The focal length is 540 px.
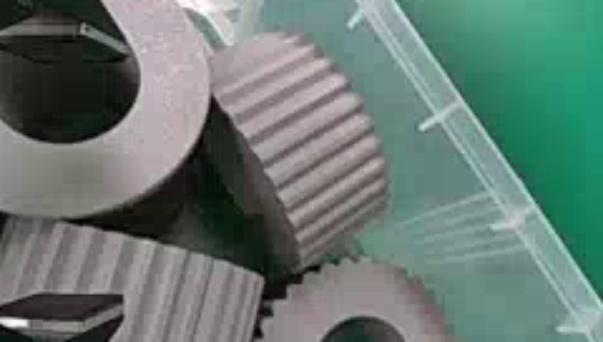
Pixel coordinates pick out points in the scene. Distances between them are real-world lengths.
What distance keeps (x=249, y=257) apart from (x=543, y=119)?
0.794 ft

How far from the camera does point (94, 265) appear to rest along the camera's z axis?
7.36 inches

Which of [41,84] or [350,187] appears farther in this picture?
[41,84]

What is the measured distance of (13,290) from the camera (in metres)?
0.188

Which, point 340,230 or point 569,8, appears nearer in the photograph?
point 340,230

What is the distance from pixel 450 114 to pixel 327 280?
10.2cm

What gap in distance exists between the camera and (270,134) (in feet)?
0.697

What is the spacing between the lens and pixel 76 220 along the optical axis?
0.195 meters

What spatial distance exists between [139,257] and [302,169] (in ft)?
0.218

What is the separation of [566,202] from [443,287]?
166 millimetres

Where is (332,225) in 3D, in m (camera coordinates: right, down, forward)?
(0.014, 0.023, 0.227)

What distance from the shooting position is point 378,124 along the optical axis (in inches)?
9.20

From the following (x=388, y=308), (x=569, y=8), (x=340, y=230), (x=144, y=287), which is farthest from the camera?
(x=569, y=8)

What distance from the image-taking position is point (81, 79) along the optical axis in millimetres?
255

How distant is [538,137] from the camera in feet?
1.252

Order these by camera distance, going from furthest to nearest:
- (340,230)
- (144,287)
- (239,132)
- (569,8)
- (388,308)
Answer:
(569,8), (388,308), (340,230), (239,132), (144,287)

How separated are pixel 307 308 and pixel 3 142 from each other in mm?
139

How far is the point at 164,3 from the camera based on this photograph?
21.5cm

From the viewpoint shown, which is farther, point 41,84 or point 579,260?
point 579,260

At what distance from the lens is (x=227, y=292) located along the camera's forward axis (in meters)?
0.207

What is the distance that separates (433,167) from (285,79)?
0.230 ft

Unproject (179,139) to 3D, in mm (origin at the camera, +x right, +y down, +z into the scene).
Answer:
(-44, -11, 205)

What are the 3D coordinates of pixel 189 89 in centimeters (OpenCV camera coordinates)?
(-4.1, -3.1, 20.9)
